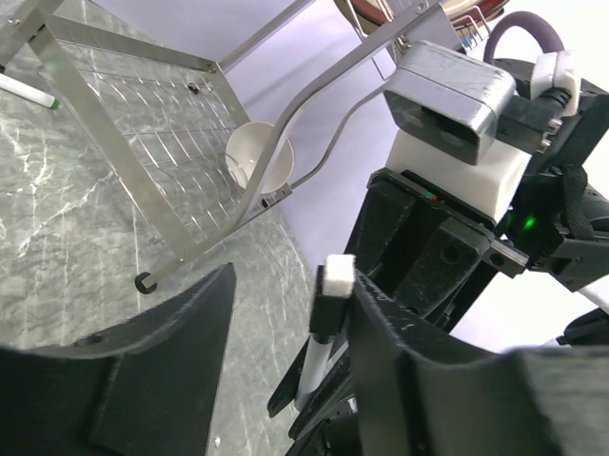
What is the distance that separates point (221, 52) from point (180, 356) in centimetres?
83.9

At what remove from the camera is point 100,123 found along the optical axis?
364mm

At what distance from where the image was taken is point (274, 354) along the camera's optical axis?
0.532 metres

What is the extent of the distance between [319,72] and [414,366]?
0.827 metres

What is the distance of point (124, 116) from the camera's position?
50.3 cm

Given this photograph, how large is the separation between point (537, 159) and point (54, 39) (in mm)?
418

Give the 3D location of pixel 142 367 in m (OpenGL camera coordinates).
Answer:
(-0.029, -0.025, -0.068)

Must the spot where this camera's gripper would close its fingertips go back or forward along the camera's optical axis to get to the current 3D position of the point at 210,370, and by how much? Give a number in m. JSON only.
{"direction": "back", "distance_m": 0.033}

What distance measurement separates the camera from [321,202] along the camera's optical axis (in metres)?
0.816

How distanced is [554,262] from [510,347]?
0.579 m

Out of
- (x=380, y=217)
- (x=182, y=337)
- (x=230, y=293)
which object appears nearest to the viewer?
(x=182, y=337)

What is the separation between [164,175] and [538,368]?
0.536 metres

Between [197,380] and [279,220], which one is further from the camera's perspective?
[279,220]

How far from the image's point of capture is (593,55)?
2.012 ft

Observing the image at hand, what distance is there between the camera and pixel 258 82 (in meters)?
0.858

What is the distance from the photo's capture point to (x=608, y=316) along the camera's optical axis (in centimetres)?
39.6

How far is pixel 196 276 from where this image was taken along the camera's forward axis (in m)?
0.474

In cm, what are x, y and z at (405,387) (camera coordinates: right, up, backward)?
(1.8, -2.7, -6.4)

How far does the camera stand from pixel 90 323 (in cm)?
32.6

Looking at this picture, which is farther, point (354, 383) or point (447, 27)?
point (447, 27)

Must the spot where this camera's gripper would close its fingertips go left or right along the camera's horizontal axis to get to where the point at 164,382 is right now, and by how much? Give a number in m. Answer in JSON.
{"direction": "left", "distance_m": 0.024}

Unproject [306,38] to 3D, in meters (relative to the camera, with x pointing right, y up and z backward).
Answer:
(0.008, 0.419, -0.807)

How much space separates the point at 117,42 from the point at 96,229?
24.5 cm

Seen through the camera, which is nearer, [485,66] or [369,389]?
[369,389]

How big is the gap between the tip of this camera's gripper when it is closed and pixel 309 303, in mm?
567

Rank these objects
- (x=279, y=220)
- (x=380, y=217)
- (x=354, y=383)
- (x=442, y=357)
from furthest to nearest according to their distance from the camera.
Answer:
(x=279, y=220) > (x=380, y=217) > (x=354, y=383) > (x=442, y=357)

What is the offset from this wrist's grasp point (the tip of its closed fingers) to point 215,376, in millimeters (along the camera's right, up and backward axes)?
(-23, -31, 25)
